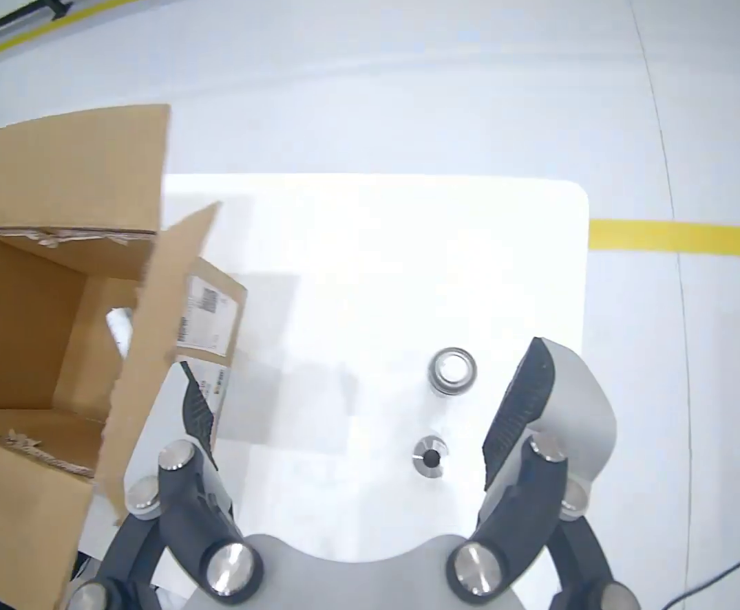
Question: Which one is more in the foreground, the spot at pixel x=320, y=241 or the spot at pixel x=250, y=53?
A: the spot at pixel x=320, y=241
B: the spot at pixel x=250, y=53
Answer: A: the spot at pixel x=320, y=241

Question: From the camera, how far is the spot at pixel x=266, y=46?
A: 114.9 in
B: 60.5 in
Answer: B: 60.5 in

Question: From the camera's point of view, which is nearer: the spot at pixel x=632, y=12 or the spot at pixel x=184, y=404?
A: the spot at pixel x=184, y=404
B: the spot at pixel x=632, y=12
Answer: A: the spot at pixel x=184, y=404

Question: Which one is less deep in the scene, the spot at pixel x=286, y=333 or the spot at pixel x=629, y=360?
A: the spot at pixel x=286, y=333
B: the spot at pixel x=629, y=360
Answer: A: the spot at pixel x=286, y=333

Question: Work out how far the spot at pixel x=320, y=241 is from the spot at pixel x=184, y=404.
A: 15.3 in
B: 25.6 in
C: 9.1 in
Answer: A: 15.3 in

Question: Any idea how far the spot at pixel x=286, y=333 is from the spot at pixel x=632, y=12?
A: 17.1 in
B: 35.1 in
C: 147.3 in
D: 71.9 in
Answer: D: 71.9 in

